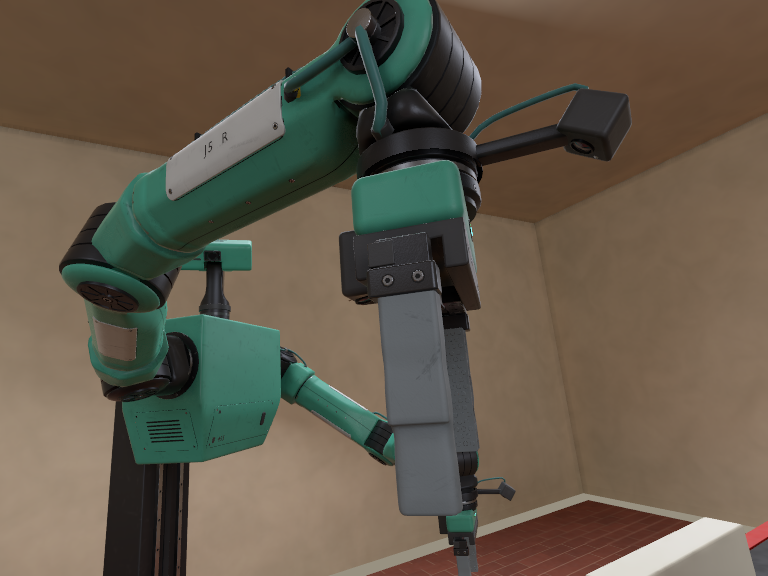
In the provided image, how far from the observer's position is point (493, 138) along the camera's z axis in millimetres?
3550

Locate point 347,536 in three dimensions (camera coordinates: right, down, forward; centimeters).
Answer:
(-30.4, 206.8, 337.0)

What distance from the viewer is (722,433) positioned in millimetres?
3681

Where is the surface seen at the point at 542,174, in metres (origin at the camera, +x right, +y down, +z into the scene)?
(1.670, -1.196, 4.267)

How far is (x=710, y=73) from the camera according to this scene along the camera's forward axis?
2.97m

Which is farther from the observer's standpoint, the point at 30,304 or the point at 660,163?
the point at 660,163

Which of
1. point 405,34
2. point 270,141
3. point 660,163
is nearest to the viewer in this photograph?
point 405,34

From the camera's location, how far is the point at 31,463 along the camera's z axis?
254.2 centimetres

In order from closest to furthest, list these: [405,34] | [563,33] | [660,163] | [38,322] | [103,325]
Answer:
1. [405,34]
2. [103,325]
3. [563,33]
4. [38,322]
5. [660,163]

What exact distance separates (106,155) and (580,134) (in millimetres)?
3889

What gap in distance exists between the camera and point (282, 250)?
371.2cm

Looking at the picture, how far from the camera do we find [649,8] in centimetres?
238.4

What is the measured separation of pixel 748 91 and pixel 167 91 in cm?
437.0

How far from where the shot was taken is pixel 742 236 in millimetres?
3621

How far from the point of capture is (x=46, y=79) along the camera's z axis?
2526 mm

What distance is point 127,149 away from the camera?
3.27 meters

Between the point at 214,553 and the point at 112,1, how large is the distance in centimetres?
346.8

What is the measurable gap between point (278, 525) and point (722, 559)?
3424mm

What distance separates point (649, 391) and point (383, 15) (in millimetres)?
5041

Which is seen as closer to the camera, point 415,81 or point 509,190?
point 415,81

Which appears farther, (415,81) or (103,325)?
(103,325)

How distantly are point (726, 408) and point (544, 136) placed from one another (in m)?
4.74

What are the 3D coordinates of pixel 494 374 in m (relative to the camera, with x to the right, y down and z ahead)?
(1.254, 0.982, 4.595)
